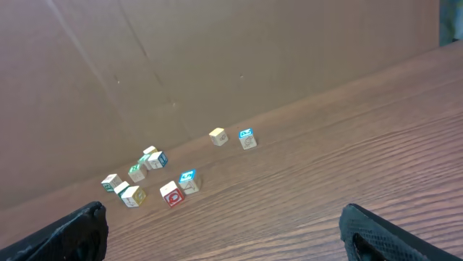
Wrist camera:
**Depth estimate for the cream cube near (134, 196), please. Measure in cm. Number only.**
46.2

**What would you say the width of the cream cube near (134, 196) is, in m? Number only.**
0.044

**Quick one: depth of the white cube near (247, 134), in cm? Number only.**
48.4

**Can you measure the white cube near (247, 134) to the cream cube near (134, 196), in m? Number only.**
0.256

